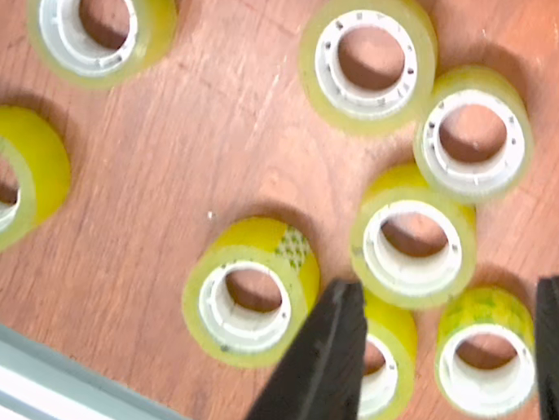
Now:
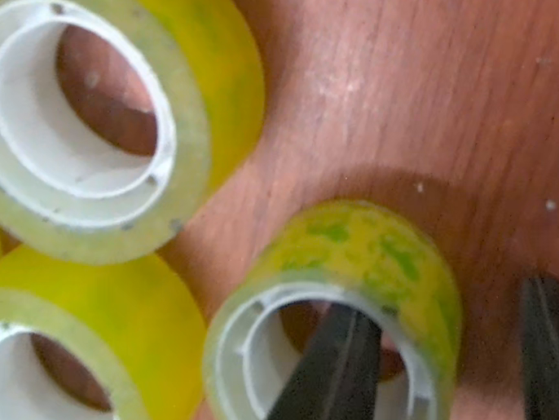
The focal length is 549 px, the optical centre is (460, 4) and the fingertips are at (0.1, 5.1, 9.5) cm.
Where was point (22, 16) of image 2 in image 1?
[401, 207]
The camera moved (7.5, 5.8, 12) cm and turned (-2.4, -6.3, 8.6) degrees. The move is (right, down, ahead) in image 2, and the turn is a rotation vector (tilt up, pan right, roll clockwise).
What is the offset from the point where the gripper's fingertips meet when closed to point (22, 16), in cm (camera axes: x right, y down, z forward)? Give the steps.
Same point in image 1: (401, 207)
Lens distortion: small
Corrected for the turn = (401, 207) rotated by (2.4, 6.3, -8.6) degrees = (491, 183)
Parallax in x = 491 - 22 = 469 px
Pixels from centre = 491 - 460 = 31 px
Depth = (focal length * move right - pixels from centre * move ahead) / parallax = (549 * 7.5 - 31 * 12) / 469 = (4117.5 - 372) / 469 = 3745.5 / 469 = 8.0 cm
Right of the camera = (x - centre x) * depth / focal length = (22 - 460) * 8.0 / 549 = -6.4 cm
Down from the camera = (y - centre y) * depth / focal length = (16 - 4) * 8.0 / 549 = 0.2 cm
Offset = (right, down, depth) - fingertips = (-6.4, 0.2, 8.0) - (0.1, 5.1, 9.5) = (-6.5, -4.9, -1.5) cm
Is that point where the fingertips would close? no
